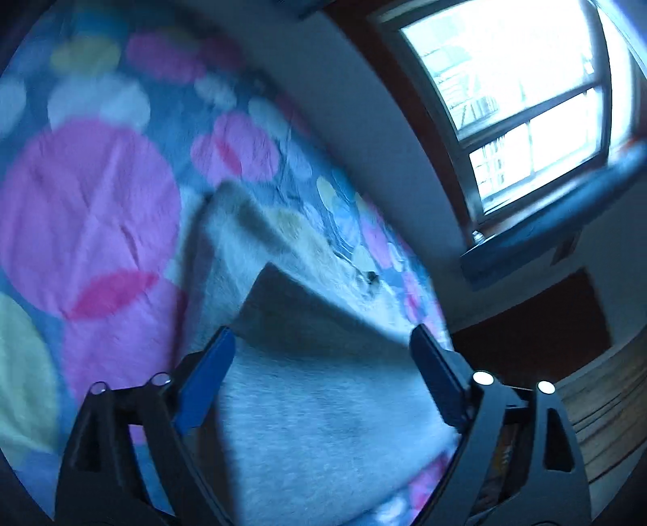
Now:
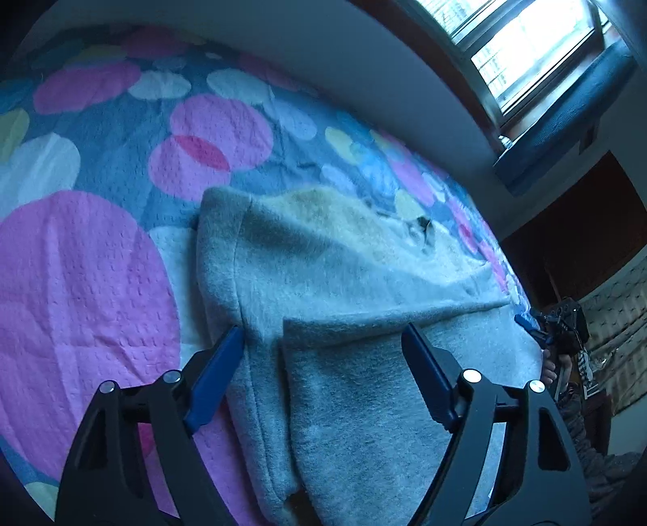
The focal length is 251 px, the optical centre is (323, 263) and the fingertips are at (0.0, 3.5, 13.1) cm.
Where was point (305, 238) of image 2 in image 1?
[274, 237]
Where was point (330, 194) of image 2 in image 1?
[303, 221]
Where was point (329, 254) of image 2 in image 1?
[287, 256]
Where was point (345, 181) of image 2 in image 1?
[318, 220]
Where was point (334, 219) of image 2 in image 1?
[299, 239]
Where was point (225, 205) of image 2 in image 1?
[234, 191]
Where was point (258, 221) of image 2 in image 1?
[249, 211]
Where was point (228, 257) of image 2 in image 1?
[223, 224]
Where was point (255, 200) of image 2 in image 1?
[253, 198]
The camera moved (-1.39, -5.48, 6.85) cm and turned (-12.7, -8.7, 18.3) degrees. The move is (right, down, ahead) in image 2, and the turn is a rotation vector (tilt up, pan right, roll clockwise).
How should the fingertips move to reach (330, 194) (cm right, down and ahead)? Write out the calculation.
In image 1: (303, 221)
Lens distortion: small
With the camera's turn undone = (303, 221) rotated by (12.7, 8.7, -18.3) degrees = (319, 165)
Shift in y = 165 − 194 = -29 px
Pixels from centre = 165 − 263 = -98 px
Depth = (focal length × move down − pixels from centre × move ahead) ÷ shift = (251 × (-5.48) − (-98) × 6.85) ÷ (-29) = (-1375.48 − (-671.3)) ÷ (-29) = -704.18 ÷ (-29) = 24.3 cm
Right of the camera ≈ 0.8 cm
Down from the camera ≈ -7.0 cm
Offset = (right, down, depth) − fingertips = (0.8, -7.0, 24.3) − (0.0, 3.5, 13.1) = (0.8, -10.5, 11.2) cm
Would the fingertips close on that exact spot? no
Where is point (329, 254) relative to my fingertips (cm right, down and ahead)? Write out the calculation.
In image 1: (287, 256)
Lens distortion: small
With the camera's turn undone = (287, 256) rotated by (12.7, 8.7, -18.3) degrees = (315, 206)
Shift in y = 206 − 254 = -48 px
Pixels from centre = 206 − 263 = -57 px
Depth = (focal length × move down − pixels from centre × move ahead) ÷ shift = (251 × (-5.48) − (-57) × 6.85) ÷ (-48) = (-1375.48 − (-390.45)) ÷ (-48) = -985.03 ÷ (-48) = 20.5 cm
Right of the camera = (x − centre x) × depth ÷ focal length = (329 − 323) × 20.5 ÷ 251 = 0.5 cm
Down from the camera = (y − centre y) × depth ÷ focal length = (254 − 263) × 20.5 ÷ 251 = -0.7 cm
Offset = (right, down, depth) − fingertips = (0.5, -0.7, 20.5) − (0.0, 3.5, 13.1) = (0.5, -4.2, 7.4) cm
Would the fingertips close on that exact spot? no
